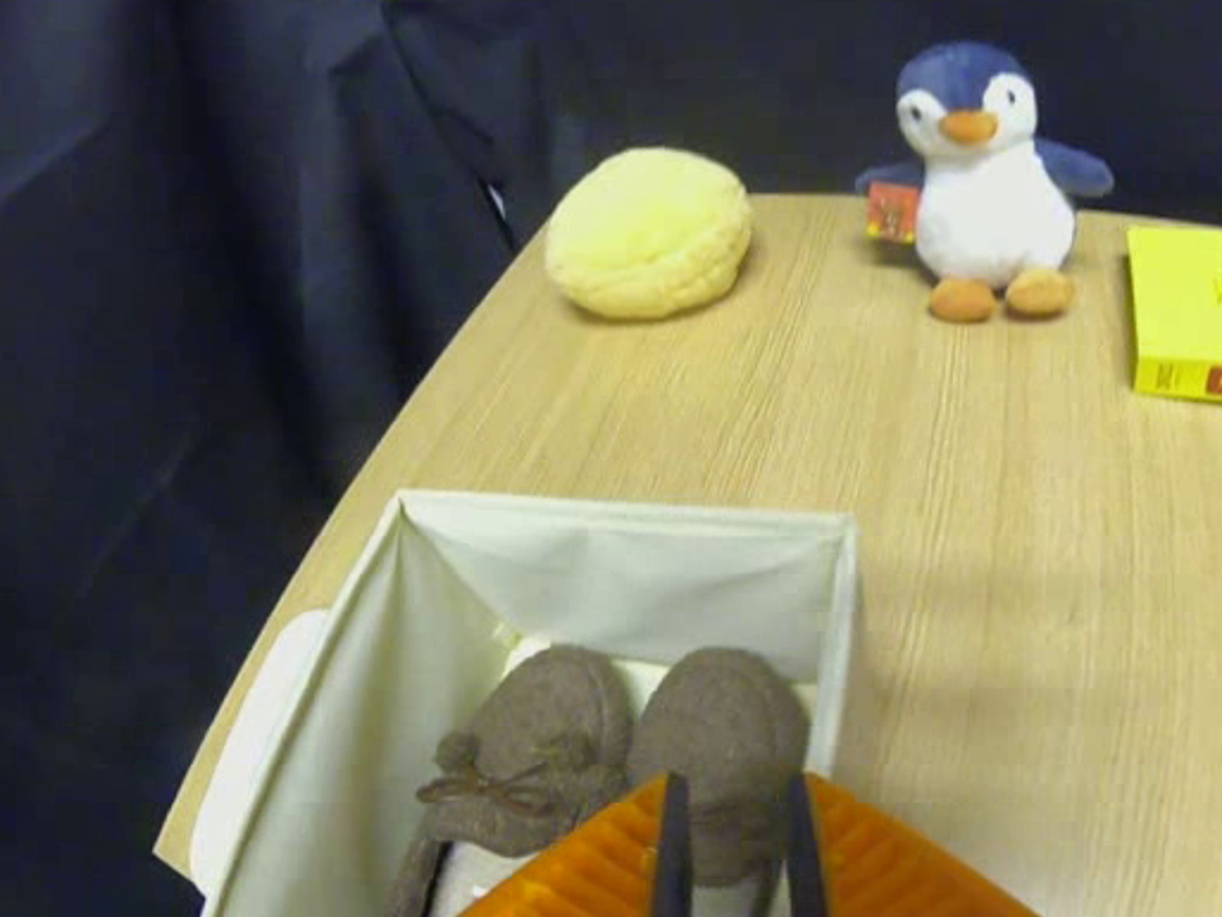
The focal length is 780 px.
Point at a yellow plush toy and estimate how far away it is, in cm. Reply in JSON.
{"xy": [656, 222], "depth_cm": 55.1}
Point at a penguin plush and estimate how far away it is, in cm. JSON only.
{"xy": [994, 217], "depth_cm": 51.2}
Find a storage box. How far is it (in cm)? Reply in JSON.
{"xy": [496, 575], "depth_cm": 32.9}
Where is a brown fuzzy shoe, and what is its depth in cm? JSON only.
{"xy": [718, 734], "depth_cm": 29.7}
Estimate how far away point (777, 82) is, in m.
0.743
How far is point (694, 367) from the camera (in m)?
0.578
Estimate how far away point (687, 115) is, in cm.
83.0
